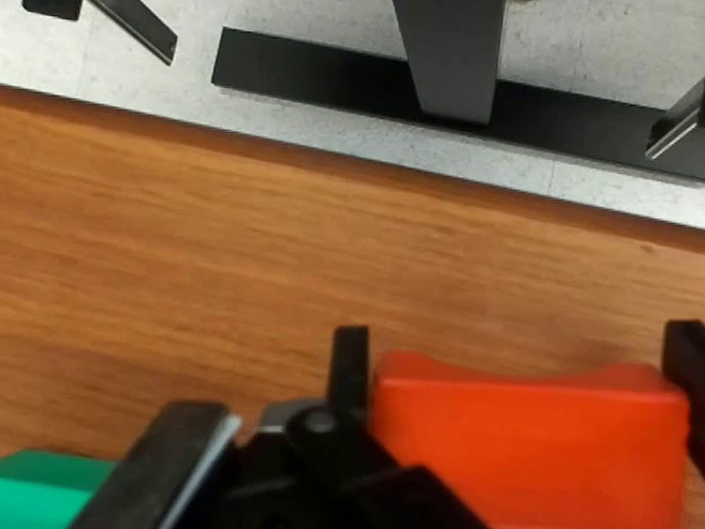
How far would I have to move to get from the surface at (224, 334) to the surface at (605, 136) in a straight line?
[1] 806 mm
[2] 374 mm
[3] 174 mm
[4] 80 mm
Answer: 1
Judging from the image, how far is the surface at (174, 174) from the surface at (358, 493)?
[1] 294 mm
[2] 145 mm
[3] 71 mm
Answer: 2
Please determine whether the surface at (358, 493) is closer to the camera than the surface at (218, 35).
[1] Yes
[2] No
Answer: 1
Given the surface at (332, 83) and the surface at (158, 220), return the one farther from the camera.
[1] the surface at (332, 83)
[2] the surface at (158, 220)
Answer: 1
